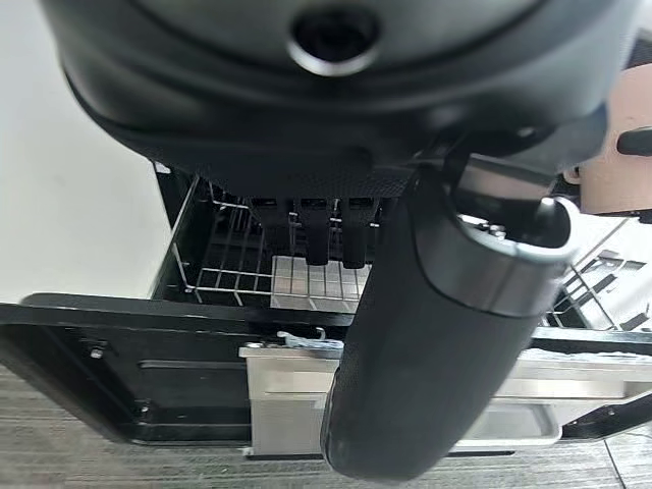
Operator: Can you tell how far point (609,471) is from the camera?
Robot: 717 mm.
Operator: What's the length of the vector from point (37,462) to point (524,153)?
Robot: 833 mm.
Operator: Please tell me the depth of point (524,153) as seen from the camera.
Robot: 54 mm.
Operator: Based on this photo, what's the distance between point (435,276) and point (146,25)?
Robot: 60 mm.
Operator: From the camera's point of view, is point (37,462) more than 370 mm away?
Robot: Yes.
